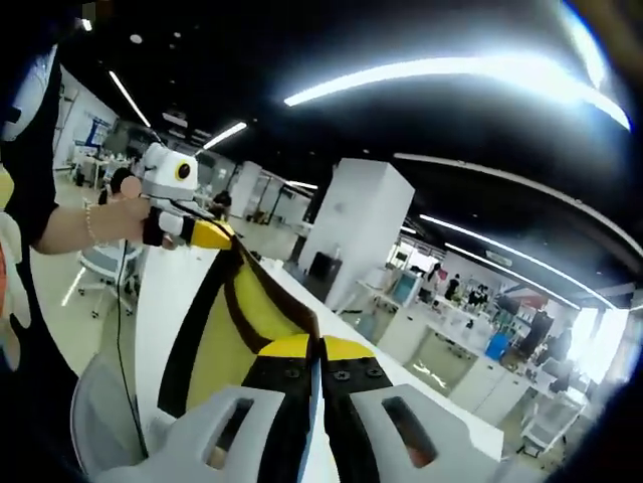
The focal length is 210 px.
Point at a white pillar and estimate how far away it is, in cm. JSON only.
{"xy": [367, 201], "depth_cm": 304.3}
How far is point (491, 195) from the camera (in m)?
2.34
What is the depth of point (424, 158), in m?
2.53
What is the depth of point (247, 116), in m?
3.39
